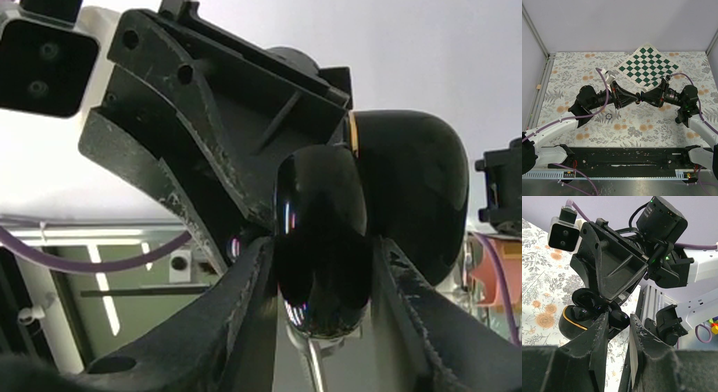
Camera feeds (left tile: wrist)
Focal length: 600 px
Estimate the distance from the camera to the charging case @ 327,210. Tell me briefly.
12.6 cm, roughly.
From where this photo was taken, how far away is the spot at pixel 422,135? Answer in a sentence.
It's about 14.3 cm away.
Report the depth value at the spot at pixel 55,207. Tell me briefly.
Roughly 103.2 cm.
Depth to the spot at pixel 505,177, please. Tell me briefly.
Maybe 52.1 cm.
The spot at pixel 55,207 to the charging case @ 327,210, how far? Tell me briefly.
97.1 cm
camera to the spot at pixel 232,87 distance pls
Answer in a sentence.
I'd say 24.6 cm.
